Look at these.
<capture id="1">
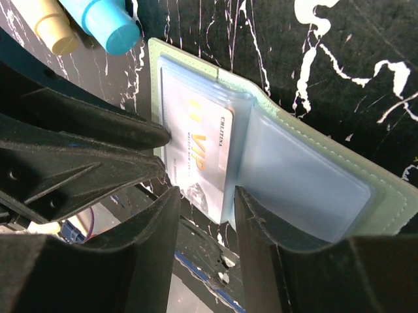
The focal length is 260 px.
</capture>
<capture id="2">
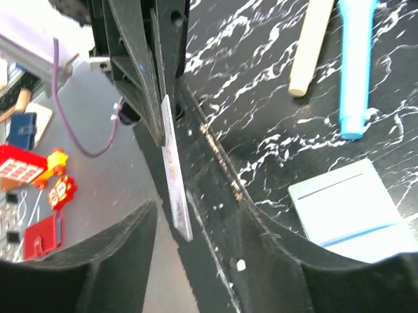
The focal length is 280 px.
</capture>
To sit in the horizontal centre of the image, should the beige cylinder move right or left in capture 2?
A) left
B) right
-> A) left
